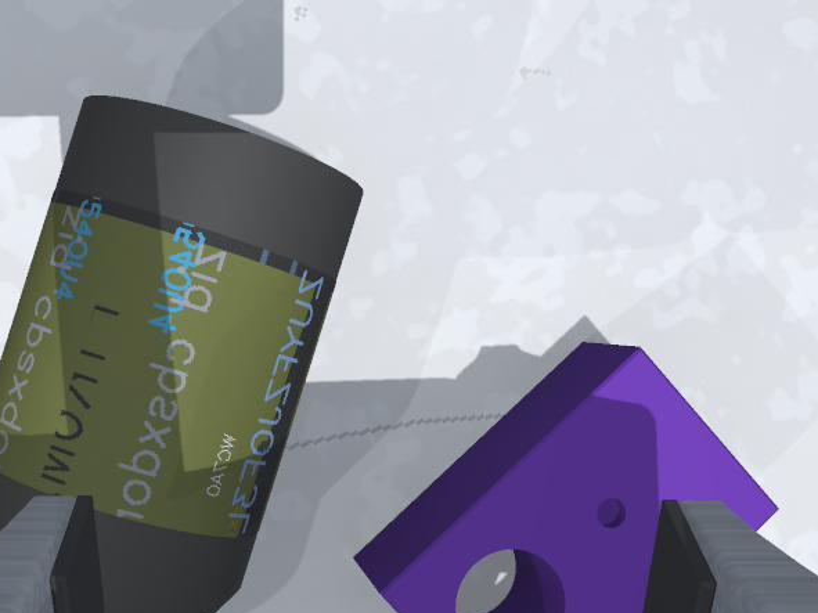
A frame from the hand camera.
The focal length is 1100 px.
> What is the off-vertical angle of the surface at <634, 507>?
90°
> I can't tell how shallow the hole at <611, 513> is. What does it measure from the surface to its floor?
0.3 cm
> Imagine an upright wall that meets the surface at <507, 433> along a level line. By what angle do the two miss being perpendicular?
90°
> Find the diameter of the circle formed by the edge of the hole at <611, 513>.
0.5 cm
